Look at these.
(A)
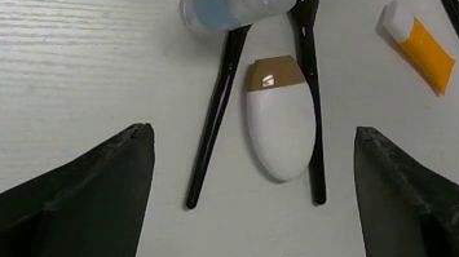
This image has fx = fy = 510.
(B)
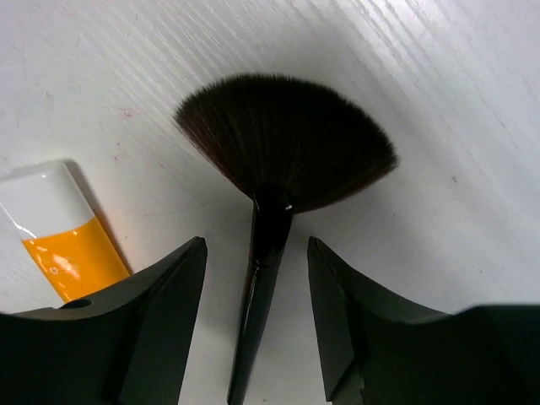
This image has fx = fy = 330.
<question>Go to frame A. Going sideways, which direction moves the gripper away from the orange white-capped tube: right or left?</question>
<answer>left</answer>
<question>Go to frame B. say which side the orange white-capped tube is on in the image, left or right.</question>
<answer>left</answer>
